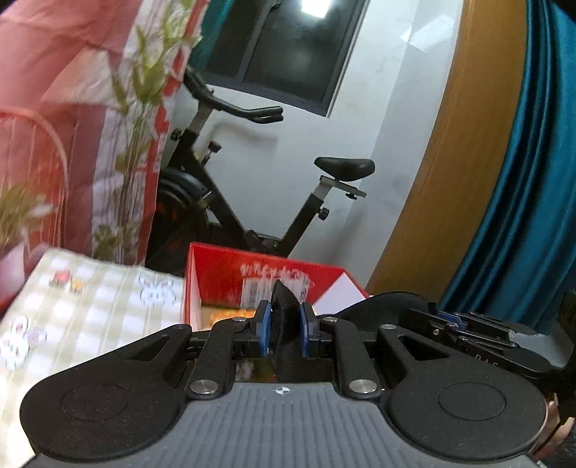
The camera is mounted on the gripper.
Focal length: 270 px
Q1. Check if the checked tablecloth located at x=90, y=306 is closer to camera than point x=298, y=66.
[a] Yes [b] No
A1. [a]

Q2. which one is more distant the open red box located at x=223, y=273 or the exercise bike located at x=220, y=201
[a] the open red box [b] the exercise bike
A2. [b]

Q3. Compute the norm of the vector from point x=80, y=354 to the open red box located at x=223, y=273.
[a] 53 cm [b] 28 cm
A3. [b]

